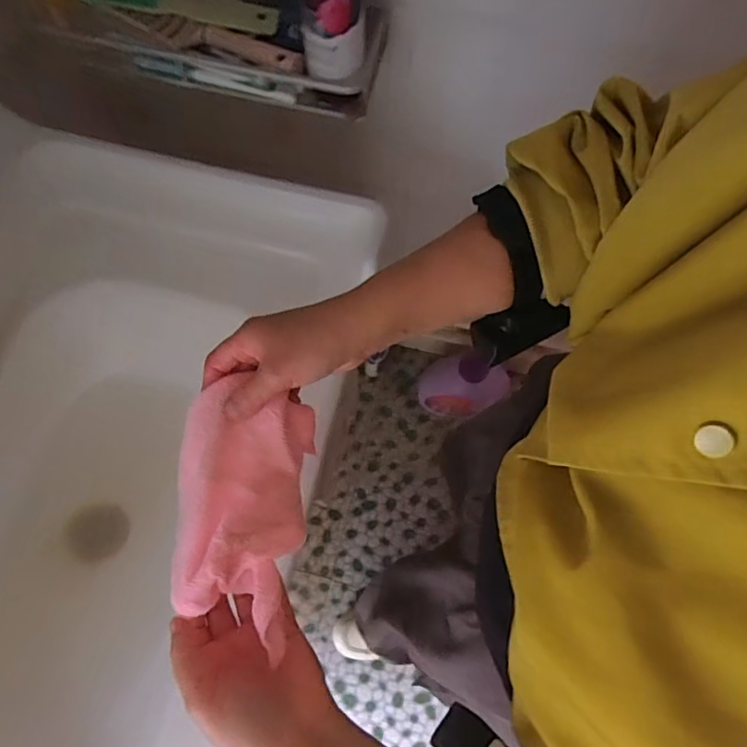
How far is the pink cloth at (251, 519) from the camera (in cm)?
34.8
